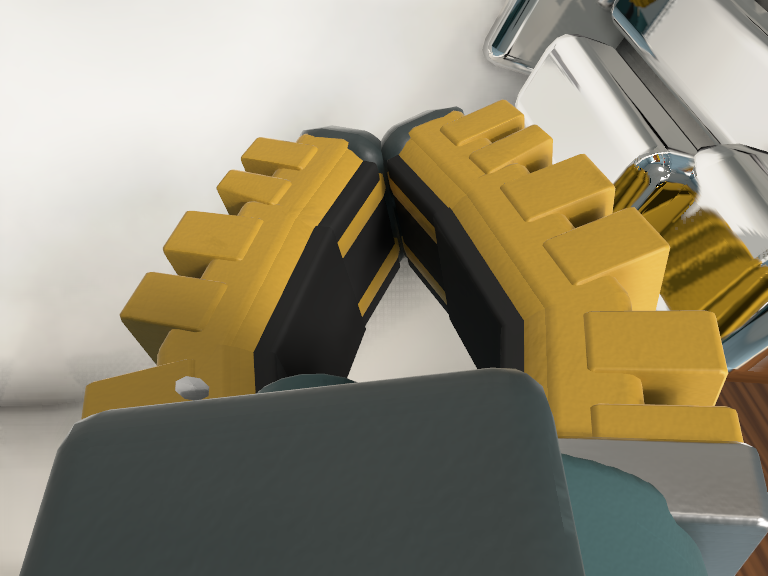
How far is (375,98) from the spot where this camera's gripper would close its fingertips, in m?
0.18

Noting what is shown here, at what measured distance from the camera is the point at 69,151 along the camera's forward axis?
0.932ft

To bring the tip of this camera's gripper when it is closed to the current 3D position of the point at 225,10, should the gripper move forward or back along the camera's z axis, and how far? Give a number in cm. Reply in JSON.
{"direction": "forward", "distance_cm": 12.4}

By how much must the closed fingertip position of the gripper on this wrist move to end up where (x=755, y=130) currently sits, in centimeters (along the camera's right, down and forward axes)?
(11.3, -3.5, 8.1)

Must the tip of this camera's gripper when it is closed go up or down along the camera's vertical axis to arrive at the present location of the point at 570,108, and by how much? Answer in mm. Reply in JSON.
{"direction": "up", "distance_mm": 24}

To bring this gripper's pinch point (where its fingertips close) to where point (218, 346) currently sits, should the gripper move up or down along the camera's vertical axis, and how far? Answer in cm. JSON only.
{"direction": "down", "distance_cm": 2.2}

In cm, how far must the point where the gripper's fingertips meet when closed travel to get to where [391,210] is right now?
0.1

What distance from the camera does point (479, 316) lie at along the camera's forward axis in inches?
4.05

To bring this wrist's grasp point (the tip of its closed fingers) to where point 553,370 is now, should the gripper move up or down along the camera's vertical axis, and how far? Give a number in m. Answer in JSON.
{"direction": "down", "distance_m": 0.024}

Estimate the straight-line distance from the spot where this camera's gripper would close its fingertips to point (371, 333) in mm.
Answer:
252

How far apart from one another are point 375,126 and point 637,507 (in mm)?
264

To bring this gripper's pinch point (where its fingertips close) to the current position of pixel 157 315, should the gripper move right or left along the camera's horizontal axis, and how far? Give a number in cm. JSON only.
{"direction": "left", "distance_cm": 3.5}

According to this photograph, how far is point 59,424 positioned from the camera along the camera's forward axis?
0.41 meters

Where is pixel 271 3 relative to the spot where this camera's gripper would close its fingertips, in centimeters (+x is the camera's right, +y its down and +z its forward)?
(-4.4, -9.3, 12.6)

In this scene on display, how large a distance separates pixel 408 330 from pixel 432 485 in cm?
32.5

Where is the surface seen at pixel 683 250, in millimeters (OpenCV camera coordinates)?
(55, -7, 125)

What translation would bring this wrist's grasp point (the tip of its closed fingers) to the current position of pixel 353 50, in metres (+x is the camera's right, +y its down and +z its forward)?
(-0.014, -0.083, 0.148)

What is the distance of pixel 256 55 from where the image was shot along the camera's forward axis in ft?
0.89

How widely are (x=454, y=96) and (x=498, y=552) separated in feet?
0.96

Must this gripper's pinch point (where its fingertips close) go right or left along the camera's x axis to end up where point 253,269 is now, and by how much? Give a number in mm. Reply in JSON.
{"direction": "left", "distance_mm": 22}
